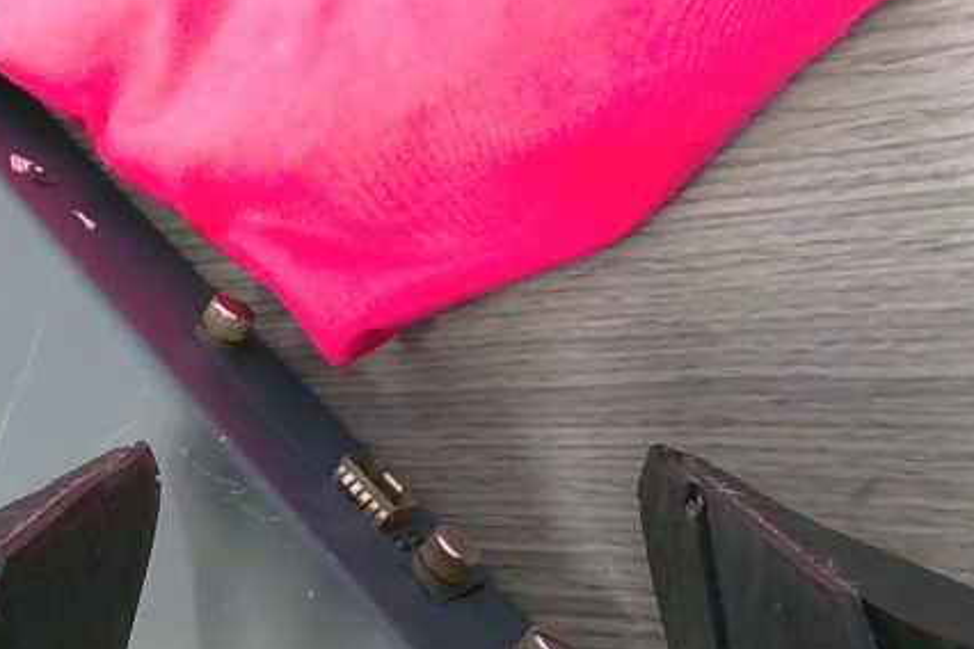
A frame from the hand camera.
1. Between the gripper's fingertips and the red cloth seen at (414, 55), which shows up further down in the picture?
In the picture, the gripper's fingertips appear further down.
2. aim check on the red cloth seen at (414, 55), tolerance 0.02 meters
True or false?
false
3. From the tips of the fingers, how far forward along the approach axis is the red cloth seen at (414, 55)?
Looks like 7.1 centimeters.
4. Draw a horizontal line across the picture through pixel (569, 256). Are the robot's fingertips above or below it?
In the picture, the robot's fingertips are below pixel (569, 256).
